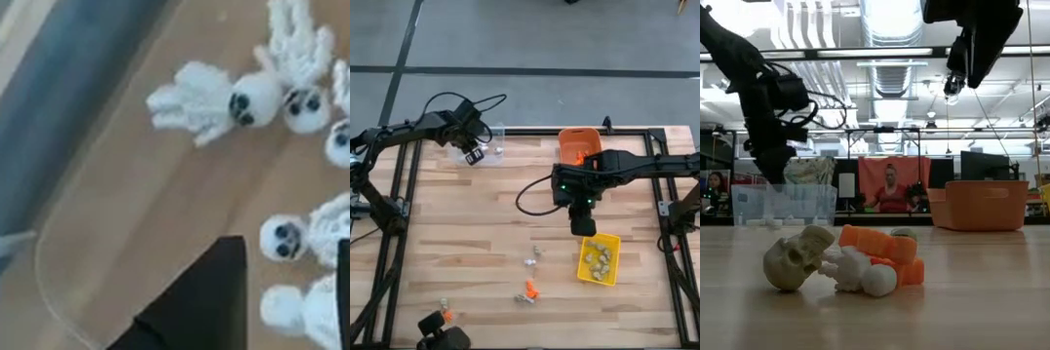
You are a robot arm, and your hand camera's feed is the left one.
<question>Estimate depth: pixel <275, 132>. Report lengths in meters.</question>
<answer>Somewhere near 0.174 meters.</answer>
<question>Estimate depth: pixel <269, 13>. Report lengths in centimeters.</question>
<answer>It's 16.5 centimeters away.</answer>
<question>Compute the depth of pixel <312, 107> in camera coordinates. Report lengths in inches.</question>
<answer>It's about 6.3 inches away.</answer>
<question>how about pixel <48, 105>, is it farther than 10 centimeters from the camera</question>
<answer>yes</answer>
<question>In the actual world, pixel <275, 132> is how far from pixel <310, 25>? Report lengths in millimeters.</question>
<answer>I get 30 millimeters.</answer>
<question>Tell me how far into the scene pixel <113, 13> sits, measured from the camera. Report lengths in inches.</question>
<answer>Close to 7.0 inches.</answer>
